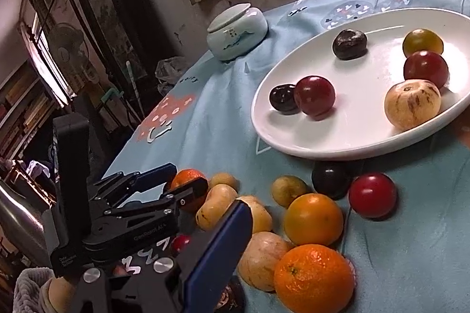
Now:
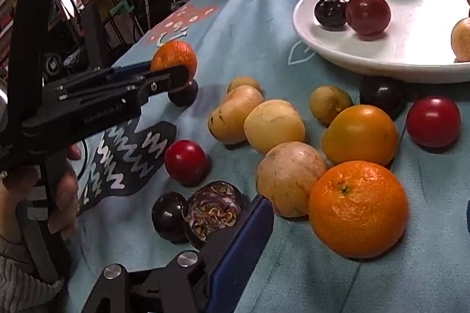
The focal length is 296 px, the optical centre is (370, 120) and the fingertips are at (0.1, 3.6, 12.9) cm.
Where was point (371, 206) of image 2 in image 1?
[313, 282]
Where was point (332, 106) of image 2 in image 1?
[289, 195]
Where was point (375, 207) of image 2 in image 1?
[317, 283]
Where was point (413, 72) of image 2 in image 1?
[351, 154]
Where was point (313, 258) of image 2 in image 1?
out of view
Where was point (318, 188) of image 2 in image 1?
[277, 271]
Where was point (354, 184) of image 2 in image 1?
[299, 266]
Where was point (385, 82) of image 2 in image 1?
[331, 164]
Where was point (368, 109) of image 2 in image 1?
[313, 197]
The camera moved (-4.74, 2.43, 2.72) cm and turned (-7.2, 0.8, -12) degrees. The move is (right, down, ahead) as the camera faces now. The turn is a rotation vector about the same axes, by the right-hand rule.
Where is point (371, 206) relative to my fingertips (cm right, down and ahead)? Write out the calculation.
Match in image 1: (313, 282)
Lens distortion: too large to triangulate
Depth by eye: about 11.8 cm
Right of the camera = (x - centre x) * depth / focal length = (371 - 370) * 11.8 / 296 = 0.0 cm
Down from the camera = (y - centre y) * depth / focal length = (206 - 120) * 11.8 / 296 = 3.4 cm
From the fingertips = (right, down, depth) - fingertips = (0.0, 3.4, 11.8) - (0.1, 3.6, 12.9) = (-0.1, -0.2, -1.1) cm
Is that point where the fingertips would close? yes
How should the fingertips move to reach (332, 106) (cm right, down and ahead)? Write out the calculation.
Match in image 1: (289, 195)
Lens distortion: too large to triangulate
Depth by eye: about 18.8 cm
Right of the camera = (x - centre x) * depth / focal length = (332 - 370) * 18.8 / 296 = -2.4 cm
Down from the camera = (y - centre y) * depth / focal length = (106 - 120) * 18.8 / 296 = -0.9 cm
From the fingertips = (right, down, depth) - fingertips = (-2.4, -0.9, 18.8) - (0.1, 3.6, 12.9) = (-2.5, -4.5, 5.9) cm
Is that point where the fingertips would close? no
